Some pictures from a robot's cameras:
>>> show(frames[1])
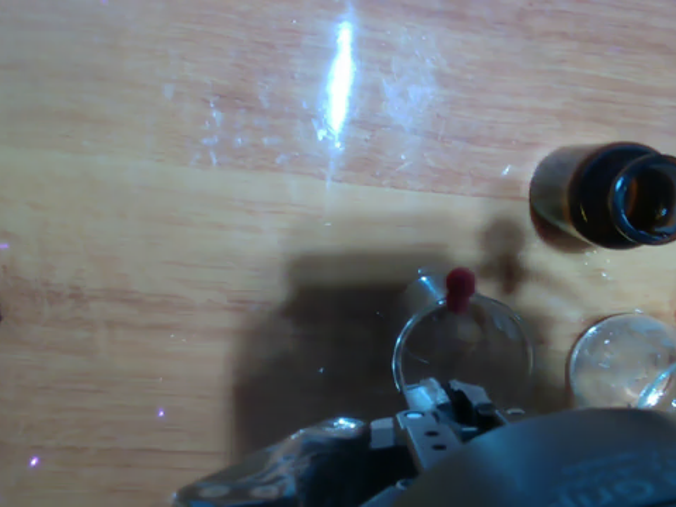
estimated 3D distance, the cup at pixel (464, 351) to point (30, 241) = 11 inches.
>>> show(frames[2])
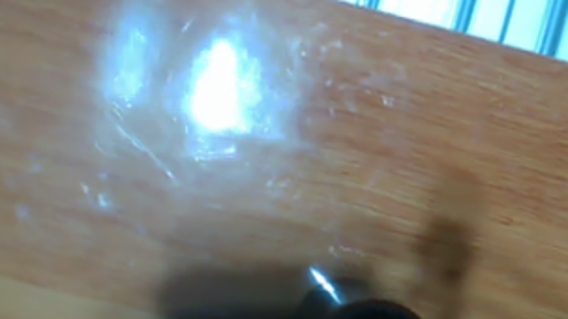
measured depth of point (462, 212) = 16 inches.
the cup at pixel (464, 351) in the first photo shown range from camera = 16 inches.
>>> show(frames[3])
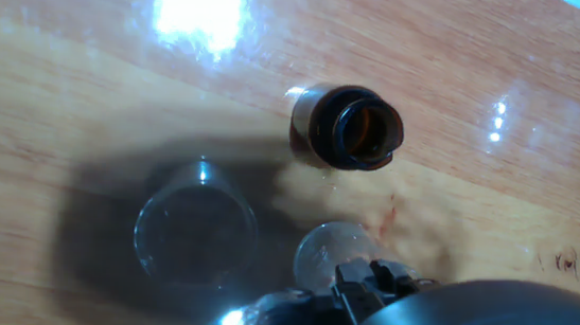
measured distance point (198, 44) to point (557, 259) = 14 inches.
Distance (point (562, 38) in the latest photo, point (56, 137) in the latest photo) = 16 inches.
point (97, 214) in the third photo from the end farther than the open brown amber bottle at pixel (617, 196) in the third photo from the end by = 4 inches.
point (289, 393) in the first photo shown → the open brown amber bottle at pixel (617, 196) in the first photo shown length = 9 inches.
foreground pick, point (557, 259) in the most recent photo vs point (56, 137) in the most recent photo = Point (56, 137) in the most recent photo.
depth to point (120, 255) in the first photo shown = 16 inches.
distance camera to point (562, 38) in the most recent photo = 16 inches.
